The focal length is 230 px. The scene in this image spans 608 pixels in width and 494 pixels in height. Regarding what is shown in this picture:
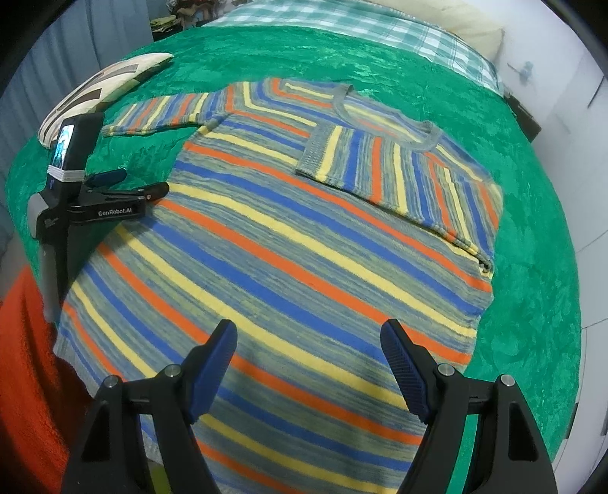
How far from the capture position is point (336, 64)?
1.276 feet

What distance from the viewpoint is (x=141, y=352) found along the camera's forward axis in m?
0.146

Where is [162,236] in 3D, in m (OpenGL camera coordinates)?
(-0.136, 0.021, -0.189)

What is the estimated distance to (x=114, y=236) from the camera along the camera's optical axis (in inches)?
7.23

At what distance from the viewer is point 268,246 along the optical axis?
195 mm

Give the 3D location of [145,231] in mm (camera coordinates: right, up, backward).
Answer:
(-159, 27, -189)

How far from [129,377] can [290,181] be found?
0.784 ft

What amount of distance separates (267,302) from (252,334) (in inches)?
1.08

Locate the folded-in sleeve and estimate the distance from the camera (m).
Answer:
(399,170), 0.248 m

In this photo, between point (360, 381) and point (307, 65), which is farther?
point (307, 65)

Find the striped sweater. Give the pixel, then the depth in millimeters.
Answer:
(289, 243), 197 millimeters

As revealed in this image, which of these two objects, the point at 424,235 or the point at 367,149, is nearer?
the point at 424,235

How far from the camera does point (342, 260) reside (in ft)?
0.642

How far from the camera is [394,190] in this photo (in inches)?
9.14

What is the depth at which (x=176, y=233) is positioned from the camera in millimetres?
192

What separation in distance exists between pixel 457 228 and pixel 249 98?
34.1 cm

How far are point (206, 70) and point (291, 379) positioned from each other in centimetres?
56.6

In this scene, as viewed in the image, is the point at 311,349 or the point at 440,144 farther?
the point at 440,144

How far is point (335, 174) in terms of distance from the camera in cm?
23.2
